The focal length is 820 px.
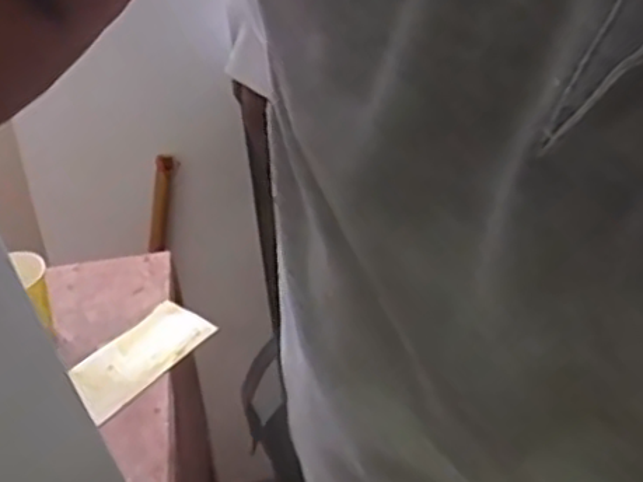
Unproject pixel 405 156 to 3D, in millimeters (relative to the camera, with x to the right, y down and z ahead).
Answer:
(28, -28, 269)

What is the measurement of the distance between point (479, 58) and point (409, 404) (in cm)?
16.7

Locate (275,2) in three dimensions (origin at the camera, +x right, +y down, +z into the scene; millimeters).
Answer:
(-16, -82, 280)

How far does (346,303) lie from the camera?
356mm

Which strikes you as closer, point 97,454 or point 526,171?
point 526,171

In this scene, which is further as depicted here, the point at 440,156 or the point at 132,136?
the point at 132,136

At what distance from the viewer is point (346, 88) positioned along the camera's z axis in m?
0.271

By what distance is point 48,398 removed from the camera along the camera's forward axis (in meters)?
0.602

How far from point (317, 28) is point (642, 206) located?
0.381 feet

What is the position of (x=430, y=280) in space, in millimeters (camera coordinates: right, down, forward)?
(39, 14, 292)

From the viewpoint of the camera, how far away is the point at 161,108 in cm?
126.8

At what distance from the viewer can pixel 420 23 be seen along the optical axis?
238 mm

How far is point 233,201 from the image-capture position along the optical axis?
137.2cm

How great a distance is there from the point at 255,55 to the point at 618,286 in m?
0.864

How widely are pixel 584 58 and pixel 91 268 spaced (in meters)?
0.812

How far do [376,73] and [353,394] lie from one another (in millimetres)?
166

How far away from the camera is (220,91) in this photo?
4.285 ft

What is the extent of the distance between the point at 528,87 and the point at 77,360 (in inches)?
27.09

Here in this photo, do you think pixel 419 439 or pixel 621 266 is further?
pixel 419 439

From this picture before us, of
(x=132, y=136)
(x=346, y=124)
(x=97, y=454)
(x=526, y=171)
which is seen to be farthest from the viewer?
(x=132, y=136)

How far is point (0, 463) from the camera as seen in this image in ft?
1.896

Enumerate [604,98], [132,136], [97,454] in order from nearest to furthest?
[604,98] → [97,454] → [132,136]

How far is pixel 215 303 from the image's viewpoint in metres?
1.382
